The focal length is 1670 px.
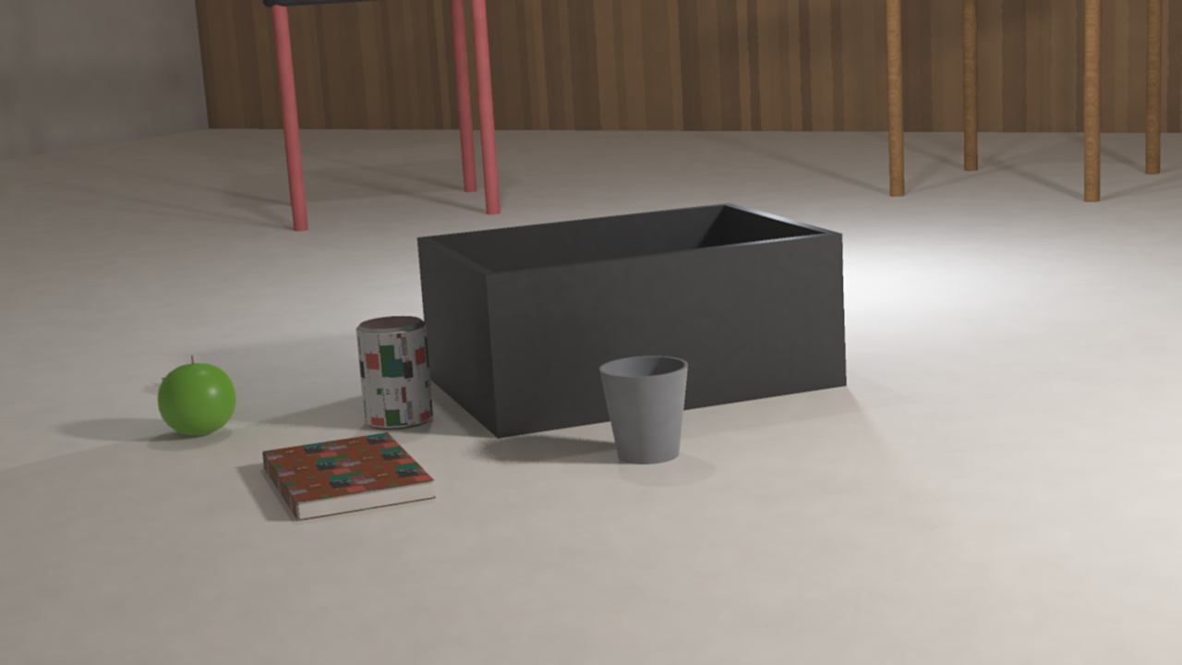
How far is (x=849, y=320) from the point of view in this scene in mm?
2158

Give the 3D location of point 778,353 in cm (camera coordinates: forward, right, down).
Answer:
(179.9, 20.3, 2.2)

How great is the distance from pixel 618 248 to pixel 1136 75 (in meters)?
2.41

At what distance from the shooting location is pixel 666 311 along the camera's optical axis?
5.729 ft

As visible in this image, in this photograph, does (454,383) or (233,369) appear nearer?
(454,383)

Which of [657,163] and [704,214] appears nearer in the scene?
[704,214]

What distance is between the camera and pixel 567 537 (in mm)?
1400

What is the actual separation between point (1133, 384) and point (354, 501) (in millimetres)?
839

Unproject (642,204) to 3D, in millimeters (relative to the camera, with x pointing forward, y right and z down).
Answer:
(3327, 102, -255)

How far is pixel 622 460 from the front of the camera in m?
1.60

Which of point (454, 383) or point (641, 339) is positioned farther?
point (454, 383)

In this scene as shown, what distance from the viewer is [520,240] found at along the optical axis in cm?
198.2

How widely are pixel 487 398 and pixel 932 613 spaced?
65.8cm

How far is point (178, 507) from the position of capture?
1545mm

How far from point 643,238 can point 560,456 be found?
1.554ft

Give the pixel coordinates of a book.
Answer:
(346, 476)

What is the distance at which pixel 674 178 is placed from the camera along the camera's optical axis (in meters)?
3.70

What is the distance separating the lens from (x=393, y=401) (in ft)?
5.76
